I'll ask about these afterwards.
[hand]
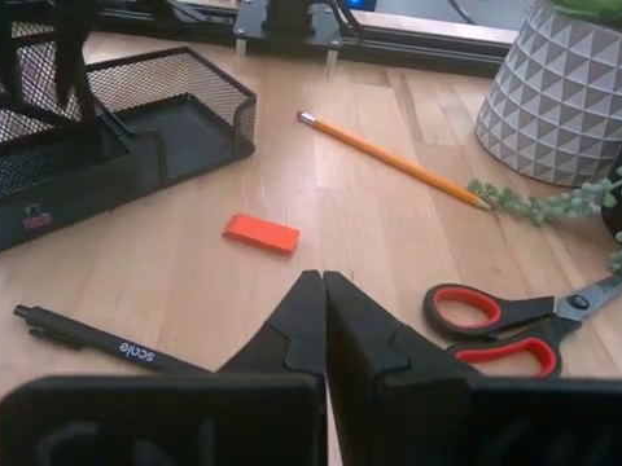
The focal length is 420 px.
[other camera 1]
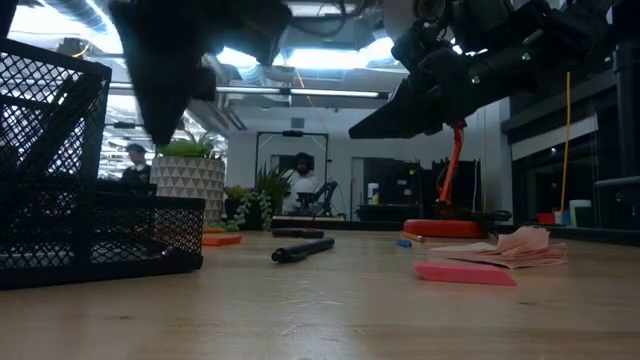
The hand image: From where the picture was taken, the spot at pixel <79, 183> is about 248 mm away.
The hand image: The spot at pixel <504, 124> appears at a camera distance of 387 mm.
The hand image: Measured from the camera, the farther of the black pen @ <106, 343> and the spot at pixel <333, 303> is the black pen @ <106, 343>.
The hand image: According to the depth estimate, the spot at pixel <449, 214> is 338 mm from the camera.
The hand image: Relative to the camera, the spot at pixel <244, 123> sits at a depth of 324 mm.
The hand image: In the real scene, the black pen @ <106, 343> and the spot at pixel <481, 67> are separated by 525 mm, point to point.
